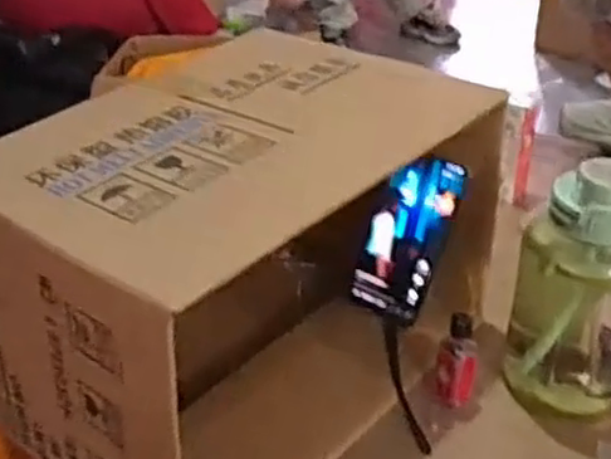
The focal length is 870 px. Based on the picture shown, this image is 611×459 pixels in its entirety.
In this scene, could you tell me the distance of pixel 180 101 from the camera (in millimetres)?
760

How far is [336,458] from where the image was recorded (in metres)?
0.730

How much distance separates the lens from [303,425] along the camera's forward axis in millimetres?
768

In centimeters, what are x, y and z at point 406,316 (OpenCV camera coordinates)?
(9.6, 8.3, 84.8)

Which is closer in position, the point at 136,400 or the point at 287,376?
the point at 136,400

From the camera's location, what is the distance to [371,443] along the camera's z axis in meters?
0.741

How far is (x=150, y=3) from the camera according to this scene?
282.7 centimetres

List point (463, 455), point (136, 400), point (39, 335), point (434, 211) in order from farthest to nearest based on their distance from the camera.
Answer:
point (434, 211)
point (463, 455)
point (39, 335)
point (136, 400)

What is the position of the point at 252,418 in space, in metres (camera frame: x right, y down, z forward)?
(-0.048, 0.167, 0.769)

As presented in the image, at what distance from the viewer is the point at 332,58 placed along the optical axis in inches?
33.74

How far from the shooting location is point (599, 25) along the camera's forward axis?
242.9 cm

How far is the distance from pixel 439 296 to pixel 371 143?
0.160 meters

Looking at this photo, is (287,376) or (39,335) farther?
(287,376)

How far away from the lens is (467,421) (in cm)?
76.9

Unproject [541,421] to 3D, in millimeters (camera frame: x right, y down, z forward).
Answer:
(199, 164, 763)

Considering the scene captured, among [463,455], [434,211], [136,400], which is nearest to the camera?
[136,400]

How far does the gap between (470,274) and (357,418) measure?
0.183 m

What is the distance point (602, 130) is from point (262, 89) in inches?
23.34

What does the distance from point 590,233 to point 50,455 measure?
460mm

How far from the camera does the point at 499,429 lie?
0.758 metres

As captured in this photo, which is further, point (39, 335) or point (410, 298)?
point (410, 298)

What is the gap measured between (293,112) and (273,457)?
314mm

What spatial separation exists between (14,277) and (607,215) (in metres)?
0.449
